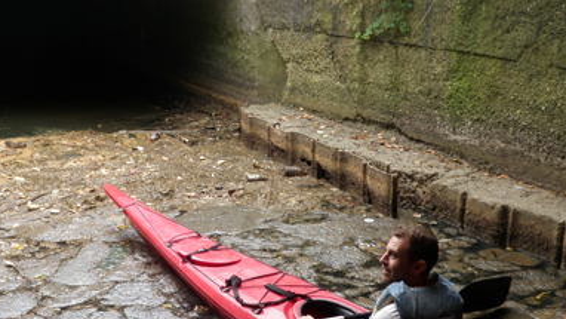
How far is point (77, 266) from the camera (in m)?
4.469
